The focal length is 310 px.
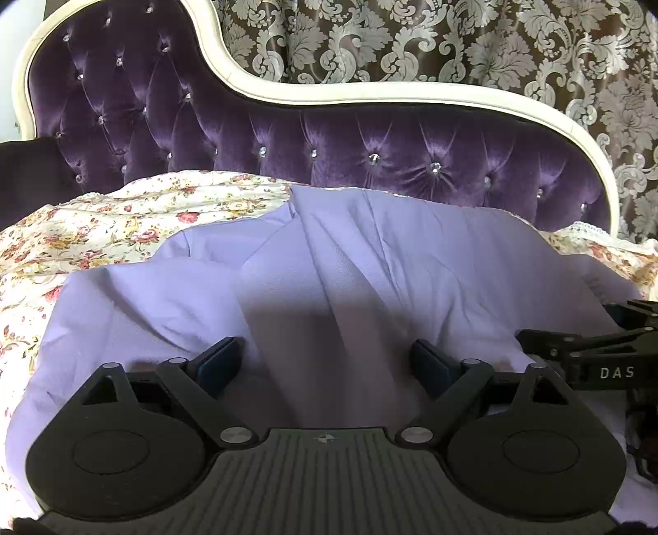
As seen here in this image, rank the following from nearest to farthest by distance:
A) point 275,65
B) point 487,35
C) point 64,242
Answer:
point 64,242 < point 487,35 < point 275,65

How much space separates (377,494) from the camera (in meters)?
0.044

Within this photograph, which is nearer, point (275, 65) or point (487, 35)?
point (487, 35)

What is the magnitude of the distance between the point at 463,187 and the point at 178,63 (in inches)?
21.07

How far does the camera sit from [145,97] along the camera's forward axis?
1.385 ft

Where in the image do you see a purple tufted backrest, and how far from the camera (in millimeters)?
(369, 152), 424 millimeters

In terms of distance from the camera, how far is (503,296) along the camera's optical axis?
166 mm

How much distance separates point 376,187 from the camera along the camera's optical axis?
0.441 metres

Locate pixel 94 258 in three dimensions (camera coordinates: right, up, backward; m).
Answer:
(-0.222, 0.015, -0.234)

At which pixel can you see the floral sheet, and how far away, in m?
(103, 231), 0.271 m

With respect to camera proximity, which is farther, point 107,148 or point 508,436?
point 107,148

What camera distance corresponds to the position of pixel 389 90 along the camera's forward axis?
40.2 centimetres

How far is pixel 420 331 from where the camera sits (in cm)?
13.9

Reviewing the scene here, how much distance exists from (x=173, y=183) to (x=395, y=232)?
15.86 inches

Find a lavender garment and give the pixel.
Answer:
(369, 255)

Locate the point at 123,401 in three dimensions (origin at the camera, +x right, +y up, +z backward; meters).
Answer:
(-0.054, -0.034, -0.064)

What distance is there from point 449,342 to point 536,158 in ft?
1.295

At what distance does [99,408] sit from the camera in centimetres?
5.7

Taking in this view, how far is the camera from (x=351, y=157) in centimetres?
43.6

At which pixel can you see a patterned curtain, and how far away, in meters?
[452, 50], 0.354 meters

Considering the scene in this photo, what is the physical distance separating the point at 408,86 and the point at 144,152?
0.476 m
